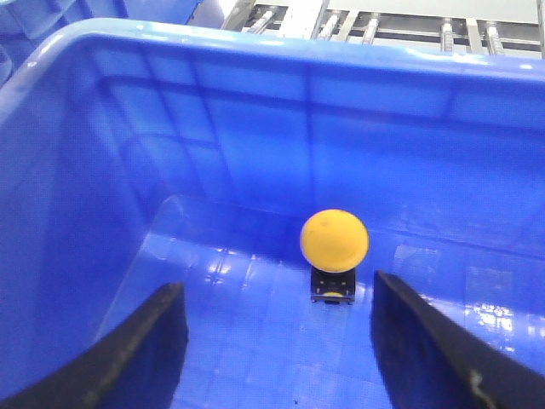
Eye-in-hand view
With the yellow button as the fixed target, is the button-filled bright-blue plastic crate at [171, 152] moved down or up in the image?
Down
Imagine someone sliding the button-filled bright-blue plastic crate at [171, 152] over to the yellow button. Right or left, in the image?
Right
